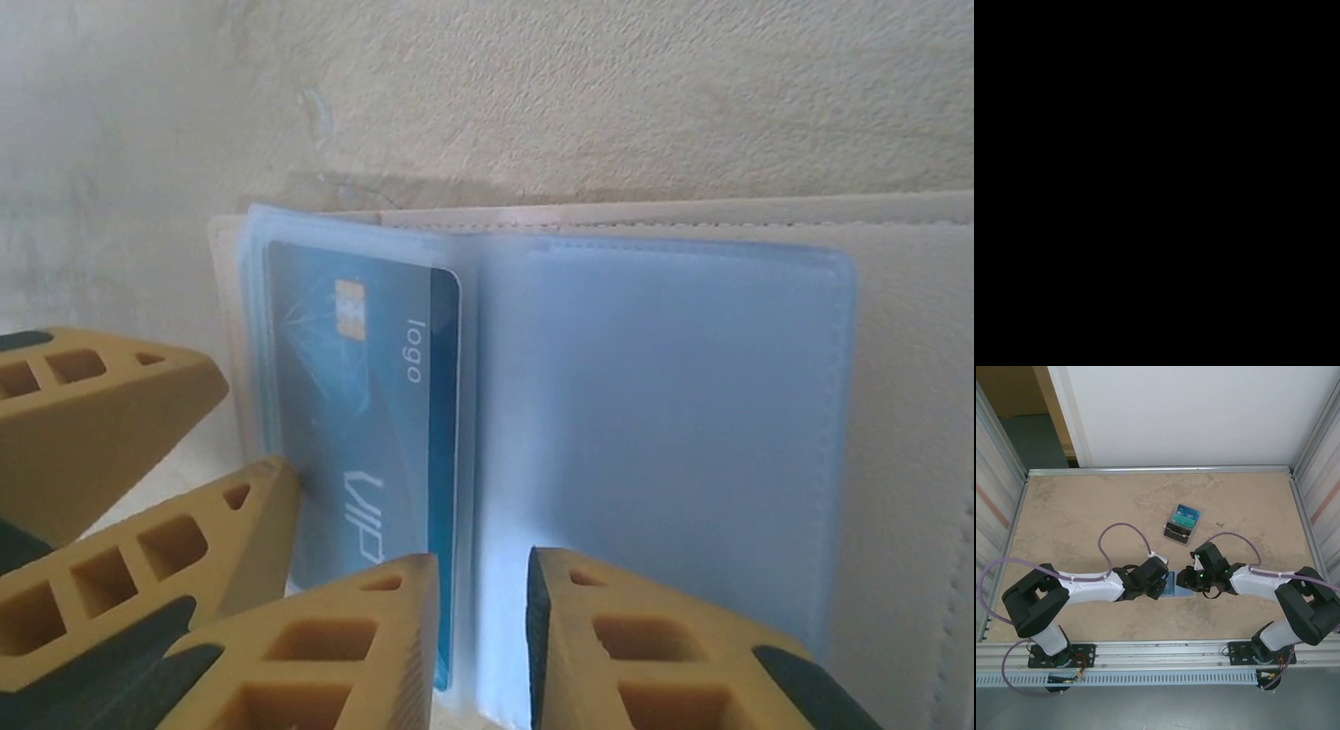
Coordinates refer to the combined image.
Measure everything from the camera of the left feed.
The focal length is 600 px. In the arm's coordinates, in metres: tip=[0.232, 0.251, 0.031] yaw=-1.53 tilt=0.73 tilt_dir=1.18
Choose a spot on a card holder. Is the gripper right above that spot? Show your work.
Card holder: at (898, 458)
Where the gripper would land: (536, 546)
Offset right in the picture ≈ 0.049 m
Offset up in the picture ≈ 0.025 m
Picture right, in the arm's axes = (cos(yaw), sin(yaw)) = (cos(-1.53), sin(-1.53)) = (0.041, -0.999)
Picture up, in the arm's axes = (-sin(yaw), cos(yaw)) = (0.999, 0.041)
Move = offset right × picture right + offset up × picture up = 0.049 × (0.041, -0.999) + 0.025 × (0.999, 0.041) = (0.027, -0.048) m
New position = tip + move = (0.232, 0.251) + (0.027, -0.048) = (0.259, 0.203) m
Distance to move = √(0.027² + (-0.048)²) = 0.055 m
Lined up (within 0.02 m)? 0.055 ≥ 0.02, so no
